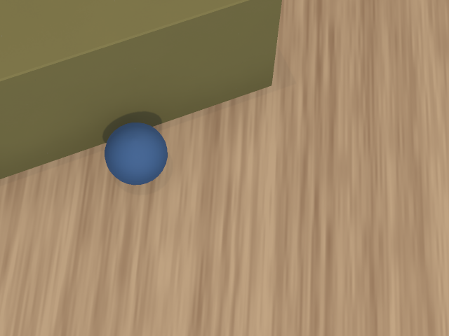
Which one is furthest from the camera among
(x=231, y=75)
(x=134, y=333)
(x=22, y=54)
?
(x=231, y=75)

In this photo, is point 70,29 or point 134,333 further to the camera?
point 134,333

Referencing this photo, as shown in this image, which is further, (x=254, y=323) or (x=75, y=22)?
(x=254, y=323)

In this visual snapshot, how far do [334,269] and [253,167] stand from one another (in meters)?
0.075

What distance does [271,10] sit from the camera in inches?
17.32

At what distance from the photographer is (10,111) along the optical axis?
429 millimetres

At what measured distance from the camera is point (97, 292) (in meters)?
0.460

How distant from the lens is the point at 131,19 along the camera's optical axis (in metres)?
0.417

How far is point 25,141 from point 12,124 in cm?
2.2

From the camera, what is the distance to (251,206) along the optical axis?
48.2 centimetres

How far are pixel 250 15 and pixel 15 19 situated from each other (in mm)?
117

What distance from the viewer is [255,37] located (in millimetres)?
457

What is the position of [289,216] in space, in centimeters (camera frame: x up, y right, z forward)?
(-2.7, 3.6, 47.9)

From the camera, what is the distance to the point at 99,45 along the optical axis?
411 millimetres

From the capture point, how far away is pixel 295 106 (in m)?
0.509

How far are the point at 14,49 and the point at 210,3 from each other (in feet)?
0.319

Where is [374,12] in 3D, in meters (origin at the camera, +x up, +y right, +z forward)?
(0.098, 0.094, 0.537)
